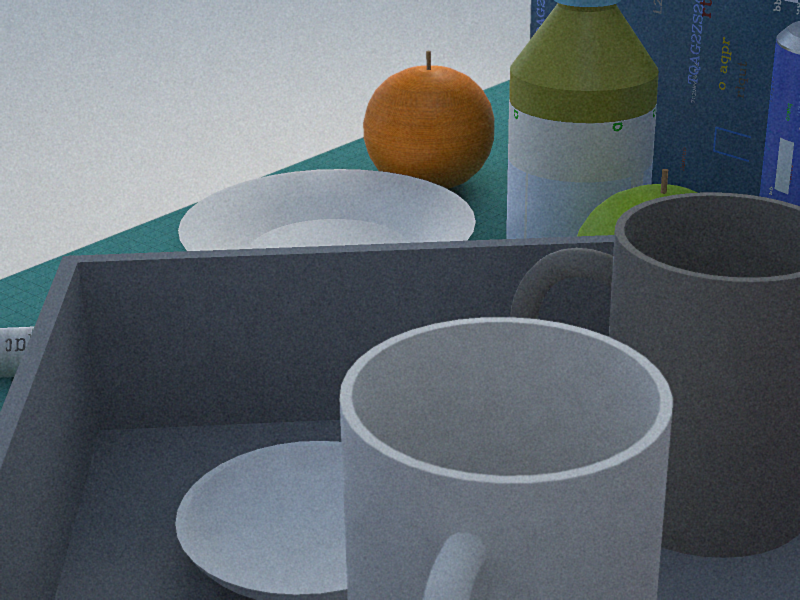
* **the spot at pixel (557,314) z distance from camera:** 52.3 centimeters
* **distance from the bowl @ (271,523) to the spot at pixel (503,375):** 12.0 centimeters
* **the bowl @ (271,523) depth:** 46.8 centimeters
